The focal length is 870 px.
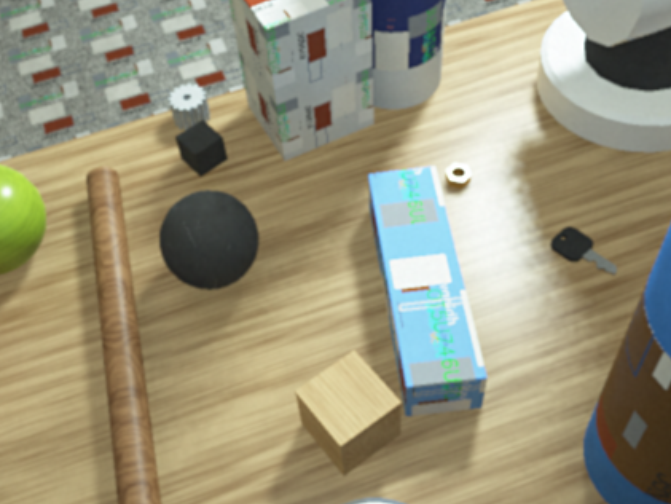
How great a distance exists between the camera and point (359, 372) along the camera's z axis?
50.4cm

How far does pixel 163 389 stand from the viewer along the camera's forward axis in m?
0.55

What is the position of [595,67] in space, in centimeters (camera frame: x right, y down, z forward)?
(19.0, -13.5, 64.9)

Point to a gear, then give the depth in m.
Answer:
[188, 106], 0.671 m

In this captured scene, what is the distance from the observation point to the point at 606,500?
1.624ft

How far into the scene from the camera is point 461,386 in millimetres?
508

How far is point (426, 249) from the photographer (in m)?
0.56

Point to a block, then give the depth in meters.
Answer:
[201, 147], 0.640 meters

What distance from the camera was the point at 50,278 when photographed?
60.8 cm

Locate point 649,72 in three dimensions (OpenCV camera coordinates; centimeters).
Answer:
(22.0, -12.6, 62.3)

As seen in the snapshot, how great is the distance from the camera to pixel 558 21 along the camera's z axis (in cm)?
68.7

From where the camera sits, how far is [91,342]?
57.5cm
